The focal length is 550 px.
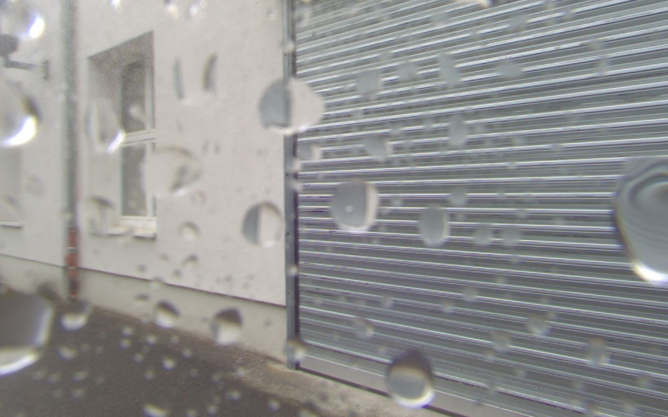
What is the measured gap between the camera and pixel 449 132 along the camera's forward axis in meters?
3.69

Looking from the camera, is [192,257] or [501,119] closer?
[501,119]

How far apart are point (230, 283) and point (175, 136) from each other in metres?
1.76

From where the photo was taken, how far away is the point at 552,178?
3258mm

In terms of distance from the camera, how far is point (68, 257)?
747 centimetres

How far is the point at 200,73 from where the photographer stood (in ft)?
18.3

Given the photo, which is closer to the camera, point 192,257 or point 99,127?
point 192,257

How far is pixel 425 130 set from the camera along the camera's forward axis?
3.81m

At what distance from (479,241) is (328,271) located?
1338 mm

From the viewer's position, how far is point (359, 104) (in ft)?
13.8

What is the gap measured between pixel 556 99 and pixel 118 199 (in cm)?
625

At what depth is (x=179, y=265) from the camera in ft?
19.4

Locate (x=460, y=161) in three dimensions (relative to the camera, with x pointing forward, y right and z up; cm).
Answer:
(366, 84, 30)

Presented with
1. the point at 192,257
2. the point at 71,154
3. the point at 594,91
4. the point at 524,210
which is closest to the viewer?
the point at 594,91

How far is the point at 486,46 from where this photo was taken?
3497 millimetres

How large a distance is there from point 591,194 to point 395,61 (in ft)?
5.24

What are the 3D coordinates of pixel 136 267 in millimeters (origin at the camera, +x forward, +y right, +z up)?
(6556, -2411, -693)

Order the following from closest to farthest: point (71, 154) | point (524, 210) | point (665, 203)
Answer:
point (665, 203)
point (524, 210)
point (71, 154)

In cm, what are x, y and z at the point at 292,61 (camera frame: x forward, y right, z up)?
(468, -36, 122)

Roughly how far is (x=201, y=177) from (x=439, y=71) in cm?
289

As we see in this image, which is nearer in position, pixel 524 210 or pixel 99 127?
pixel 524 210

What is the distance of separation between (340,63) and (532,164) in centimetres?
175

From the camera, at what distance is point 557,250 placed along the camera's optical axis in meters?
3.26
